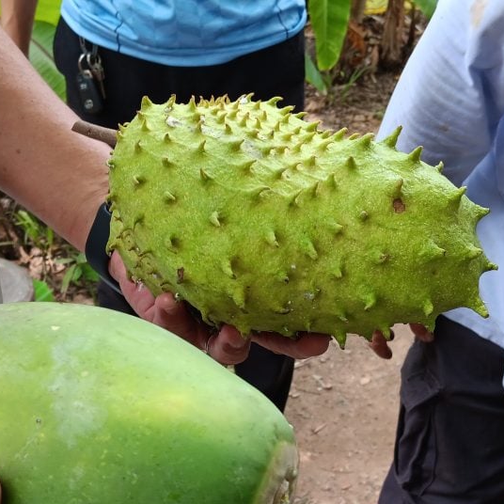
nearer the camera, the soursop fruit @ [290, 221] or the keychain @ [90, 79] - the soursop fruit
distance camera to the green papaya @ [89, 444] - 62.2 cm
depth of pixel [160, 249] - 79.5 cm
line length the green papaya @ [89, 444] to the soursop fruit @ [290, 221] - 22.7 cm
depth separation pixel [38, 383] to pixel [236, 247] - 13.2 cm
